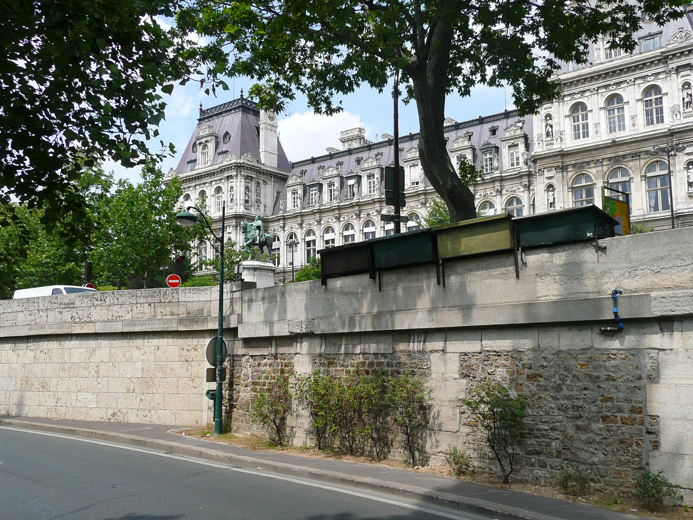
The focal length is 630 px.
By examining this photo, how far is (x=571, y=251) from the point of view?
868 cm

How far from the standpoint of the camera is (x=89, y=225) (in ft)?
19.5

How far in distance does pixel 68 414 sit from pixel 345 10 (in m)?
14.4

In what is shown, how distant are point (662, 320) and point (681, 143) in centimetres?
3905

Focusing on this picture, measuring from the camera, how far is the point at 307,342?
1288 centimetres

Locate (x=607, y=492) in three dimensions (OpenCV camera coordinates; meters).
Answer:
(3.38, 3.02, 7.99)

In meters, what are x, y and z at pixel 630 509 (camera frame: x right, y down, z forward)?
(3.46, 3.04, 7.50)

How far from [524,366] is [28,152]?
6952mm

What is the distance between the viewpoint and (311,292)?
1275 centimetres

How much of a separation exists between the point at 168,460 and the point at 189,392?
171 inches

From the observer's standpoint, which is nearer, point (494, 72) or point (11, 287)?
point (11, 287)

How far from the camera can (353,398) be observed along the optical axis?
11.5 meters

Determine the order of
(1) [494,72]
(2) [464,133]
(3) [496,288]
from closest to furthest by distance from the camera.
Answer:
(3) [496,288] → (1) [494,72] → (2) [464,133]

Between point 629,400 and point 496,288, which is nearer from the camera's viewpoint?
point 629,400

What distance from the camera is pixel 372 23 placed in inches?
475

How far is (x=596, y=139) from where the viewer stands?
45020mm

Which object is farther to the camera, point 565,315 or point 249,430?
point 249,430

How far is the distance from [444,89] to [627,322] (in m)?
6.32

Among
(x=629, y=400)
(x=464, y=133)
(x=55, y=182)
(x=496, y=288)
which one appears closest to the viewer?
(x=55, y=182)

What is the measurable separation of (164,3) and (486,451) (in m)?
7.46

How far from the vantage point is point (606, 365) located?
8.23 metres

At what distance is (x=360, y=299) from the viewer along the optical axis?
11.7 metres

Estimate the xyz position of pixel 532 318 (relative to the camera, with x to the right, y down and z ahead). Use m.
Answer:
(2.71, 0.85, 9.02)
